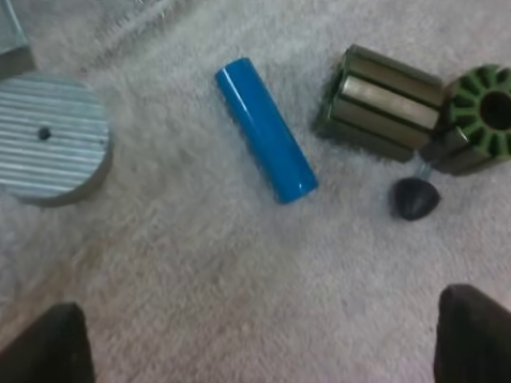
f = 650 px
Is the blue cylinder at (267,131) more than 0.03 meters in width? (Y/N)
Answer: N.
Measure the blue cylinder at (267,131) for me, longest side. Report lengths in metres.
Answer: 0.064 meters.
From where this photo was taken, how far away is the blue cylinder at (267,131) in metres?
Answer: 0.277 meters.
